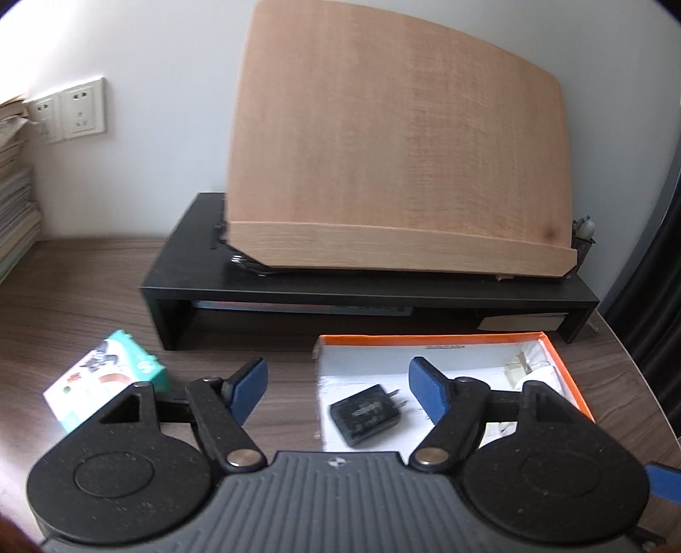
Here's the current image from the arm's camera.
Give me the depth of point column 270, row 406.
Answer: 24.2 cm.
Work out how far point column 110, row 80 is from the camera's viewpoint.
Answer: 26.7 cm.
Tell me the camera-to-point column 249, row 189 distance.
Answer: 24.4 cm.
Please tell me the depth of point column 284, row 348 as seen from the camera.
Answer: 29.3 cm.
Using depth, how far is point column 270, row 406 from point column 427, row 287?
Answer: 16.5 cm.
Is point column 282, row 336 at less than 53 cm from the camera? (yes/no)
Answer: Yes.
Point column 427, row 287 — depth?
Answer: 26.5 cm.
